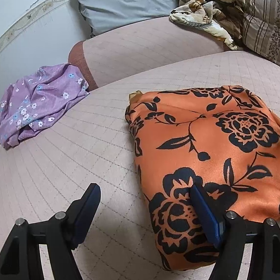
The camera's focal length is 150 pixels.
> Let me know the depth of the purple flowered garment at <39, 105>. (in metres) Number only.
0.427
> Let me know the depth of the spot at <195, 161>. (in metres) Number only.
0.130
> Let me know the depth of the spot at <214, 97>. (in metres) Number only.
0.216
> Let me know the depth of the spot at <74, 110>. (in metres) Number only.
0.458
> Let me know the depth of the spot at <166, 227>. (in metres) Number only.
0.099
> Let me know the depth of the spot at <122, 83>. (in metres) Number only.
0.507
